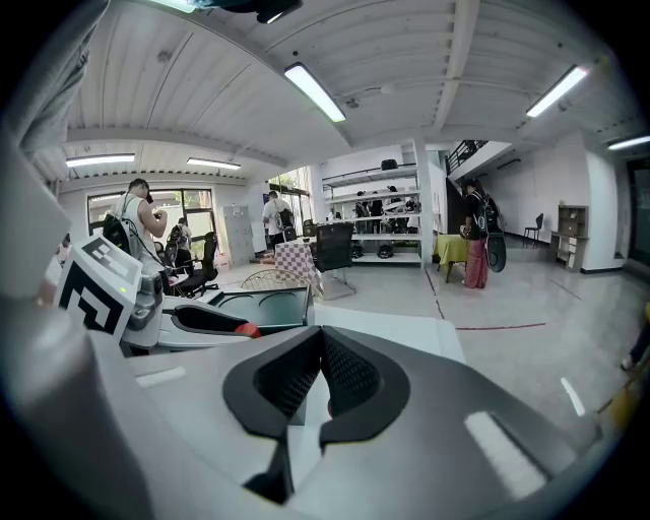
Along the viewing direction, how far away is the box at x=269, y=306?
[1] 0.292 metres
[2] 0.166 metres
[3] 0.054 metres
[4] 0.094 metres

1

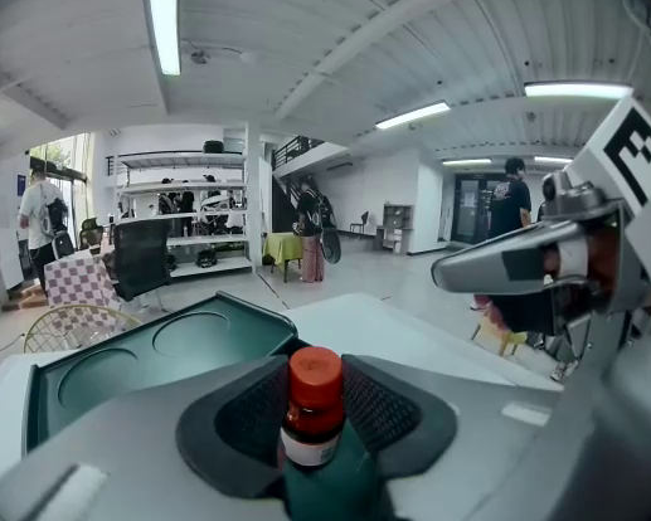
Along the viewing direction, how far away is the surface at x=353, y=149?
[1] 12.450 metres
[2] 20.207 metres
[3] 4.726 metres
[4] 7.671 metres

3

